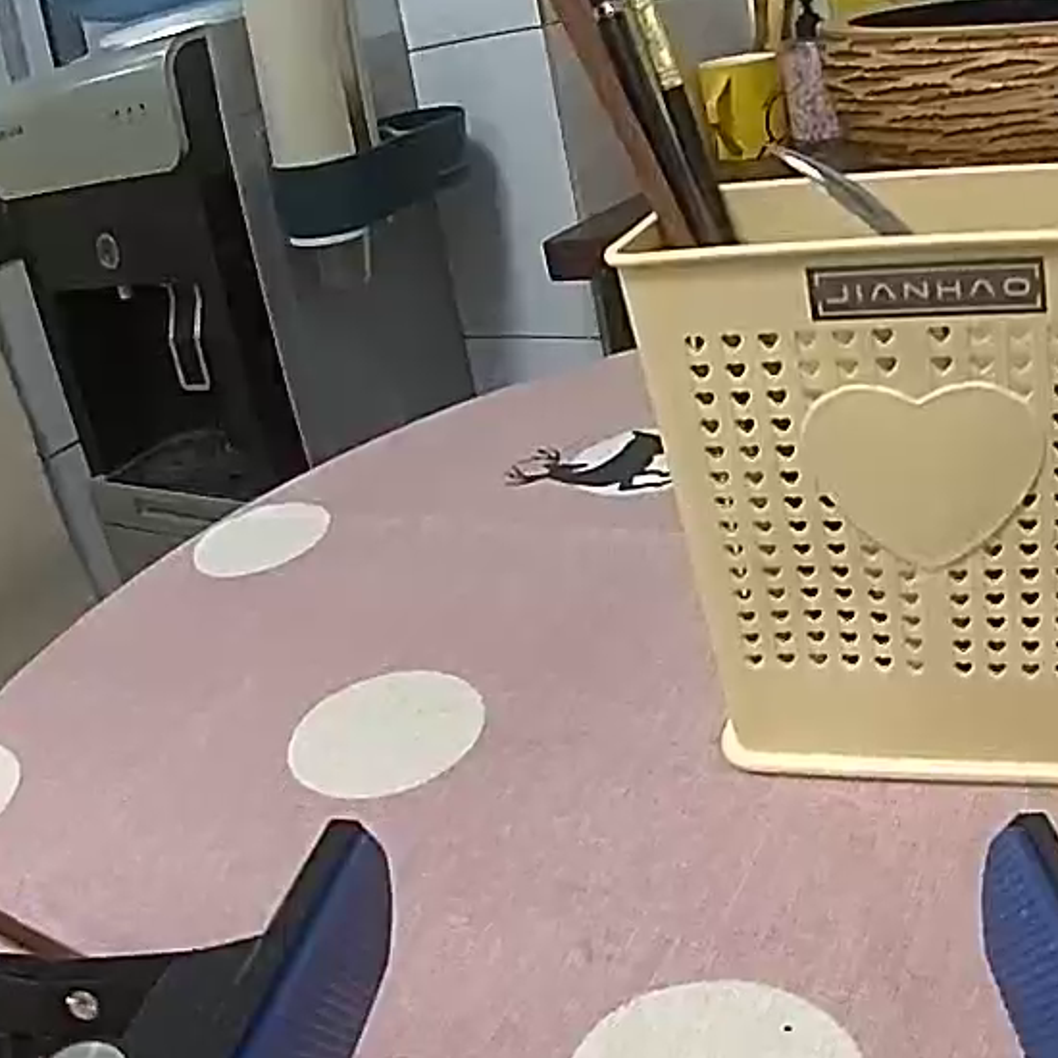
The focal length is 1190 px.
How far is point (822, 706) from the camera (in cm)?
32.4
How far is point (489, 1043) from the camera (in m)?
0.264
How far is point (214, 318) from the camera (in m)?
0.937
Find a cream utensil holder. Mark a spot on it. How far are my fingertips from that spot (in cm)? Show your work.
Where the fingertips would meet: at (696, 861), depth ~ 12.9 cm
Cream utensil holder: at (935, 451), depth ~ 27.1 cm
Forward = object depth - fingertip depth = 27.1 - 12.9 = 14.2 cm
Right of the fingertips ~ 5.7 cm
Down from the fingertips ~ -5.6 cm
Distance = sqrt(forward**2 + right**2 + down**2) = sqrt(14.2**2 + 5.7**2 + (-5.6)**2) = 16.3 cm
